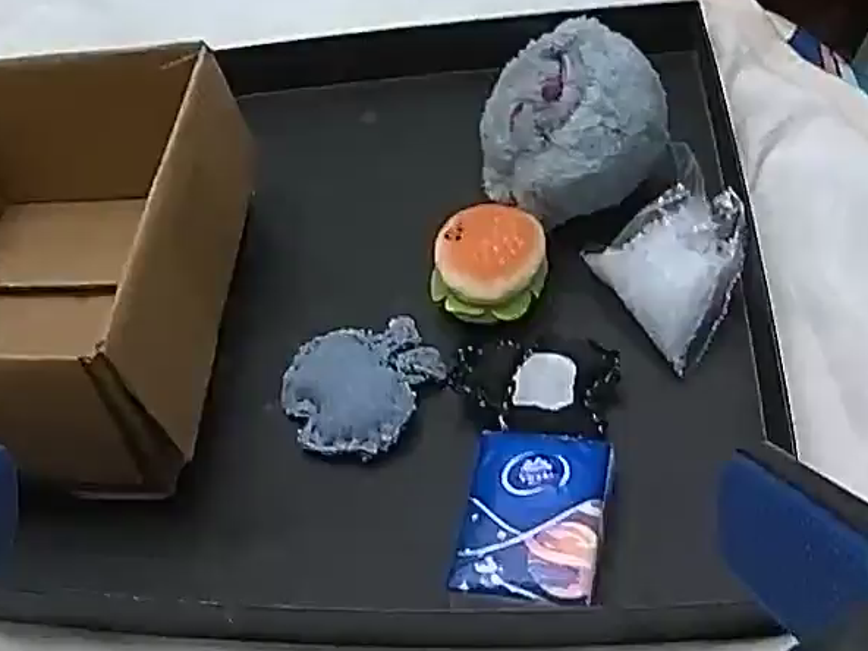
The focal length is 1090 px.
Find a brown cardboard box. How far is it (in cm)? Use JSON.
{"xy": [27, 279], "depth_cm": 55.4}
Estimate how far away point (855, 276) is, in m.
0.460
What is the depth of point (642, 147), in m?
0.480
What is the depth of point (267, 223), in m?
0.570
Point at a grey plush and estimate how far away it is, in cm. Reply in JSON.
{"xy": [572, 126], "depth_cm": 48.1}
